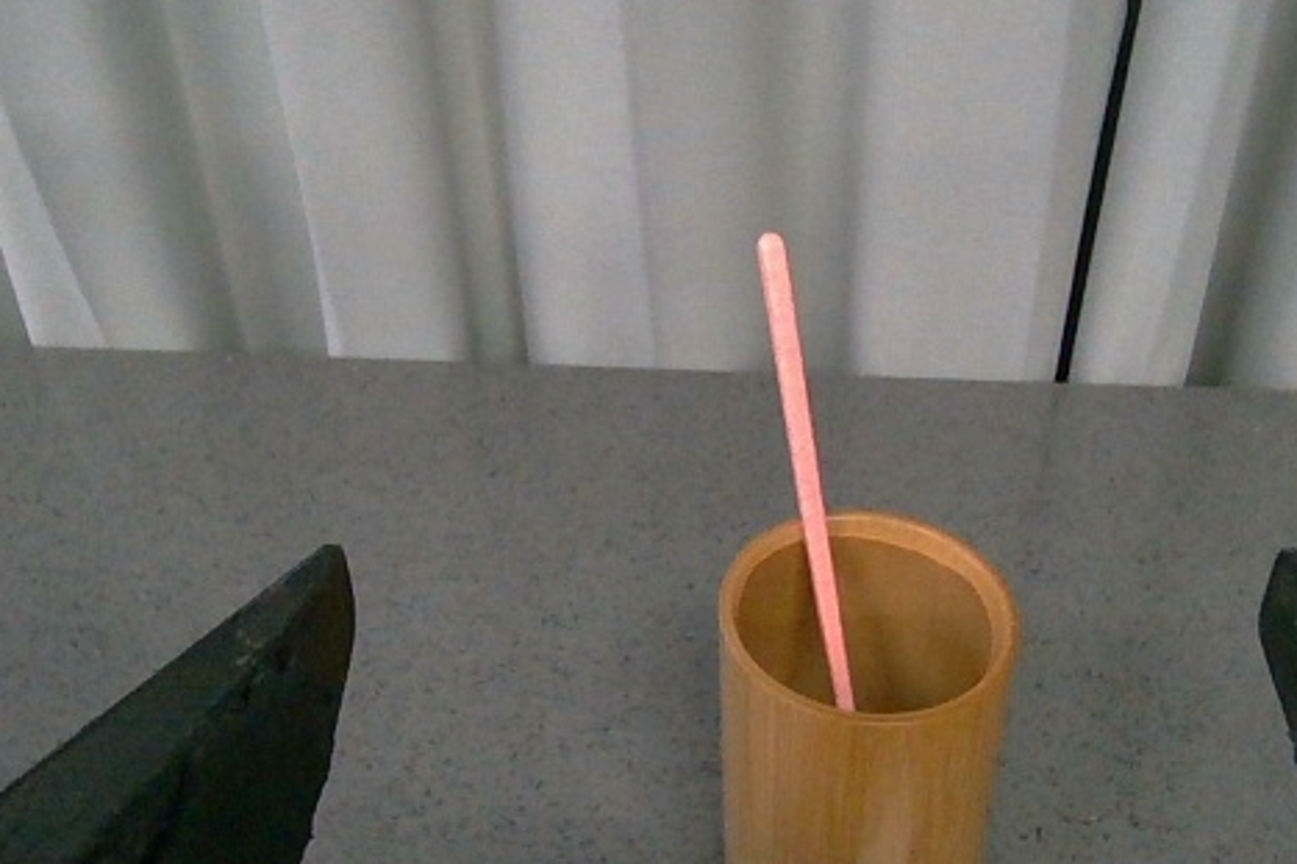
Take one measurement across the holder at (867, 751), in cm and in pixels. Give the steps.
True span ≈ 7.6 cm
Edges: (723, 747), (998, 747)
Apparent span = 998 - 723 = 275 px
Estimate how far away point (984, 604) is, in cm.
31.0
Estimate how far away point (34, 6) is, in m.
0.562
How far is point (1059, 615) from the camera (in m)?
0.482
